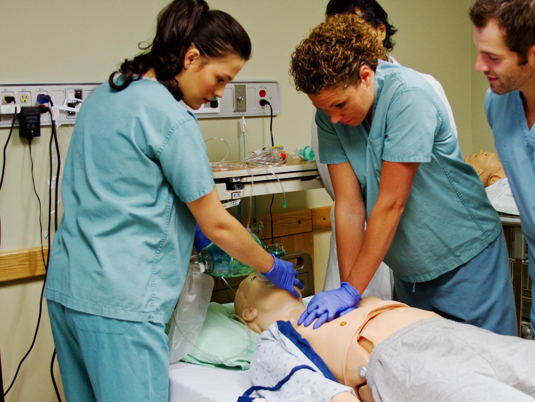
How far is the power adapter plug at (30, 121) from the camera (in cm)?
222.1
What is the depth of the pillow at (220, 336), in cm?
176.7
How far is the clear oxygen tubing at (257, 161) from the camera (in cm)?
248.8
